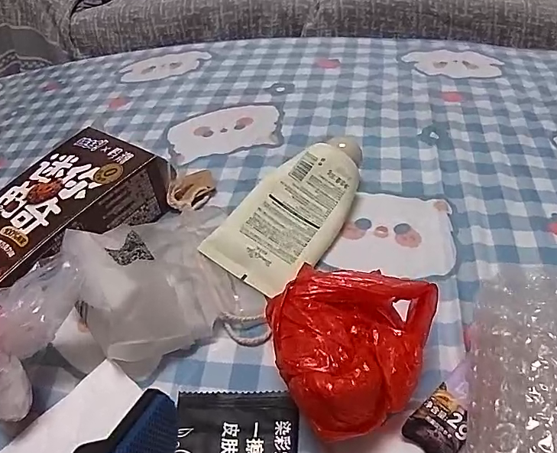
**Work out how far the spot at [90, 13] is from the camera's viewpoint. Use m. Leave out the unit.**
1.001

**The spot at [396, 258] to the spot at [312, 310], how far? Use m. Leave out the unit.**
0.101

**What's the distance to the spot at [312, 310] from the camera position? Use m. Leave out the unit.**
0.189

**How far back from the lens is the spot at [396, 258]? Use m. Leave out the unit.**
0.272

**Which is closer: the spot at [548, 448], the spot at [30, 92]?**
spot at [548, 448]

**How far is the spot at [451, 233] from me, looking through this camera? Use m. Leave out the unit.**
0.281

